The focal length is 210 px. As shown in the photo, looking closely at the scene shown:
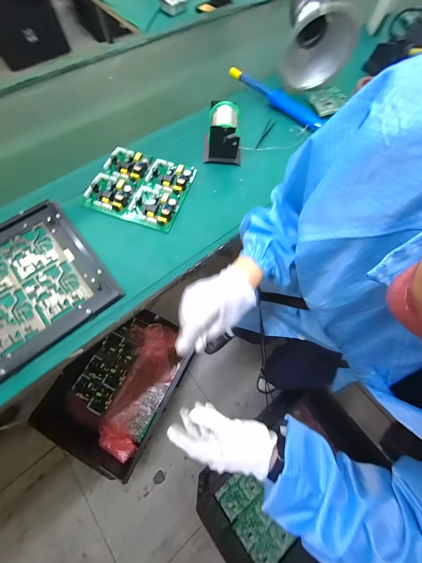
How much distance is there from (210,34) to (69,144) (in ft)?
2.326

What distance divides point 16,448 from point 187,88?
173.5 centimetres

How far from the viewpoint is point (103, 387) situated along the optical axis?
90.3 cm

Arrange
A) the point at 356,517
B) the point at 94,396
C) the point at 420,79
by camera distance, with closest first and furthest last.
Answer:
the point at 420,79
the point at 356,517
the point at 94,396

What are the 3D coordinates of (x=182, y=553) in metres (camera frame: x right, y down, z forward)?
(-0.110, 1.063, 0.839)

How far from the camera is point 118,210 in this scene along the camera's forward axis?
443mm

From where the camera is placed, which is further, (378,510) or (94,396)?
(94,396)

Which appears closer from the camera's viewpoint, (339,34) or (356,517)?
(356,517)

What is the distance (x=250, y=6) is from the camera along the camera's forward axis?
92.0cm

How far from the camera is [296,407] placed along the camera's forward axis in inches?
38.48

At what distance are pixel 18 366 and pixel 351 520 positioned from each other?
0.482 metres

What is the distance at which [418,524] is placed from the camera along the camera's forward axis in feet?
0.756

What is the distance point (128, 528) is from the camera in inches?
33.61

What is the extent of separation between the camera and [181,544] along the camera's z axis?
84.6 cm

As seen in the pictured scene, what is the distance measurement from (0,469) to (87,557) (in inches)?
24.85

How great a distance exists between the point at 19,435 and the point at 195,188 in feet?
4.852

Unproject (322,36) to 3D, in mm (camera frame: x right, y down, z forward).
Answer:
(300, -654, 575)

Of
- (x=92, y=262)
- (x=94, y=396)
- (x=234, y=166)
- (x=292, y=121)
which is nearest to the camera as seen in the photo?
(x=92, y=262)

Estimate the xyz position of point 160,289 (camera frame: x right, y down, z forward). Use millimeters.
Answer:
(-94, 15, 402)

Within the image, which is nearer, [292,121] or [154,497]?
[292,121]

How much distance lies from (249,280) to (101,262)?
273 millimetres

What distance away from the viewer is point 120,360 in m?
0.940

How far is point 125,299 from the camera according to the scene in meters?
0.383
